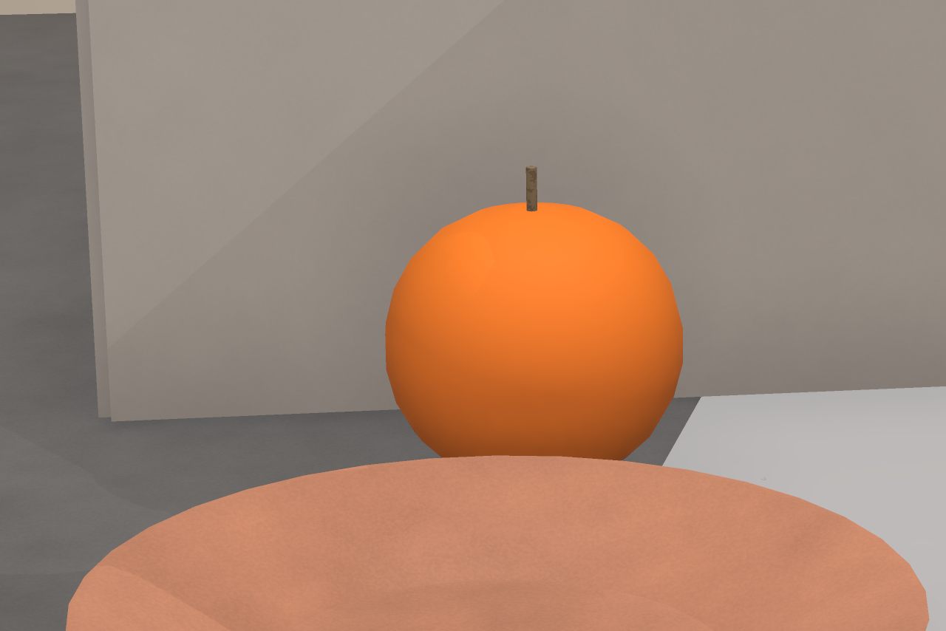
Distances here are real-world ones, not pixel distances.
Euclidean distance the spot at [86, 258] to the spot at [805, 290] ... 25 centimetres.
the spot at [86, 258] depth (from camera) ... 93 centimetres.
the spot at [805, 290] depth estimate ... 78 centimetres.
Euclidean distance the spot at [598, 147] to the spot at [179, 248] ... 11 centimetres.
estimated depth of the spot at [652, 181] ... 77 centimetres.
the spot at [598, 147] distance from viewpoint ... 77 centimetres.
the spot at [179, 248] distance from lens ... 77 centimetres.
